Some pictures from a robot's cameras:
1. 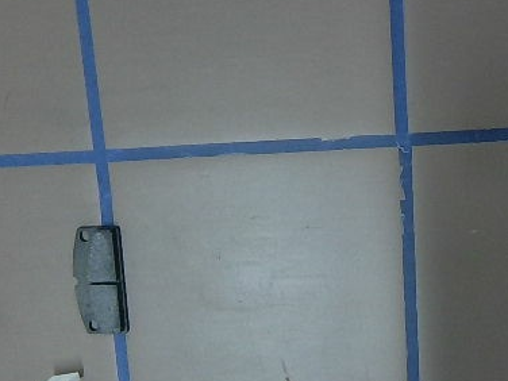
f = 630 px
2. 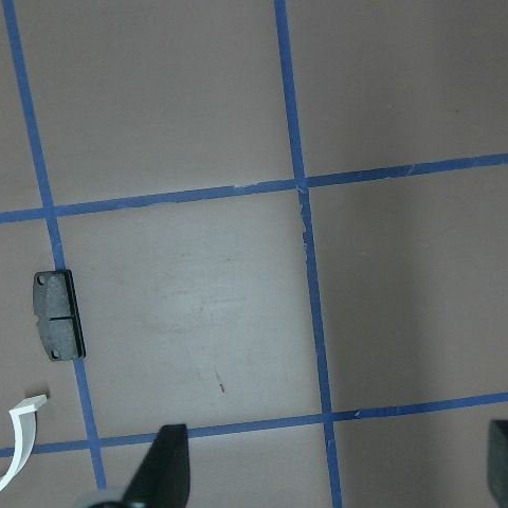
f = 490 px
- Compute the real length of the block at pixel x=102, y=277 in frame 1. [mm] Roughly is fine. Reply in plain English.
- Estimated 89 millimeters.
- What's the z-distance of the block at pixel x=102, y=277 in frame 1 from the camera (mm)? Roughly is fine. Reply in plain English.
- Somewhere near 503 millimeters.
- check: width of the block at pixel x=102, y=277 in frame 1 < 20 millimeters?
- nope
